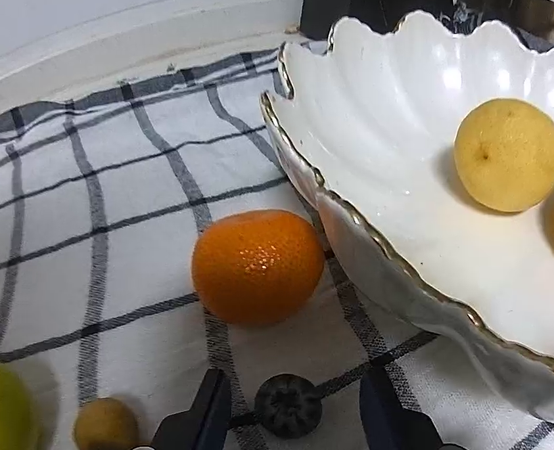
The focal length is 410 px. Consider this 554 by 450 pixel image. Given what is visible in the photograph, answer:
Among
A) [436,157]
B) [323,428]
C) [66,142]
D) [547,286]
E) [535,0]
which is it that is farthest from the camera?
[535,0]

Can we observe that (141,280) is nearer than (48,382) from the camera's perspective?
No

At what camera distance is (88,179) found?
9.38 inches

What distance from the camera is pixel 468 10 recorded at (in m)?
0.407

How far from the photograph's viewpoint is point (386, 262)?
0.086 meters

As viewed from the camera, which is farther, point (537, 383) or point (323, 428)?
point (323, 428)

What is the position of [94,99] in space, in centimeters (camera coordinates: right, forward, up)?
(-16.0, 32.0, 11.4)

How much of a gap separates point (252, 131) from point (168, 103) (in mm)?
83

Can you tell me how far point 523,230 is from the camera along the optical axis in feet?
0.573

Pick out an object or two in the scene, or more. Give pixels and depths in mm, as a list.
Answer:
- small dark blue berry [289, 406]: 116 mm
- white scalloped bowl [374, 130]: 219 mm

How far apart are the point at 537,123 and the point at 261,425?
16.8cm

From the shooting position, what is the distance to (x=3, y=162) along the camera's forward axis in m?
0.269

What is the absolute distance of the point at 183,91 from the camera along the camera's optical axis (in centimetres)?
30.9

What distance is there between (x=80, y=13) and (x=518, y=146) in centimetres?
40.6

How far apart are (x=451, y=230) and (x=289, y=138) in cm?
9.6

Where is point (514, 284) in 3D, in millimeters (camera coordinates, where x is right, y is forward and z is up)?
(102, 152, -24)

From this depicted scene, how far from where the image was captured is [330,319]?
0.504 feet

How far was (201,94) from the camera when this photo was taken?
0.999ft
